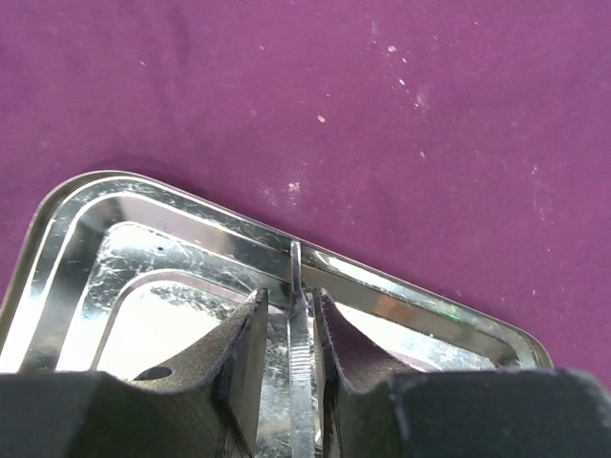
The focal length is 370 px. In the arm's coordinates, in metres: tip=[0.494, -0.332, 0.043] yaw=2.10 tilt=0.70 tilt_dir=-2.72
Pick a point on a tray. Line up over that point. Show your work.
Tray: at (132, 266)
Going straight down, the gripper lands at: (289, 282)
Error right in the picture ≈ -0.067 m
Error up in the picture ≈ 0.008 m
Picture right, in the arm's axes = (cos(yaw), sin(yaw)) = (cos(2.10), sin(2.10)) = (-0.505, 0.863)
Picture up, in the arm's axes = (-sin(yaw), cos(yaw)) = (-0.863, -0.505)
Move = error right * picture right + error up * picture up = -0.067 * (-0.505, 0.863) + 0.008 * (-0.863, -0.505) = (0.027, -0.062) m
Goal = tip + move = (0.494, -0.332) + (0.027, -0.062) = (0.521, -0.394) m
Length of the move = sqrt(0.027^2 + (-0.062)^2) = 0.068 m
Lined up to begin with (within 0.02 m)? 0.068 >= 0.02, so no
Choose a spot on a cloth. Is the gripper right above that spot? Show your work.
Cloth: at (437, 129)
Going straight down, the gripper lands at: (289, 282)
Error right in the picture ≈ 0.064 m
Error up in the picture ≈ 0.068 m
Picture right, in the arm's axes = (cos(yaw), sin(yaw)) = (cos(2.10), sin(2.10)) = (-0.505, 0.863)
Picture up, in the arm's axes = (-sin(yaw), cos(yaw)) = (-0.863, -0.505)
Move = error right * picture right + error up * picture up = 0.064 * (-0.505, 0.863) + 0.068 * (-0.863, -0.505) = (-0.091, 0.021) m
Goal = tip + move = (0.494, -0.332) + (-0.091, 0.021) = (0.403, -0.311) m
Length of the move = sqrt((-0.091)^2 + 0.021^2) = 0.093 m
Lined up (within 0.02 m)? 0.093 >= 0.02, so no
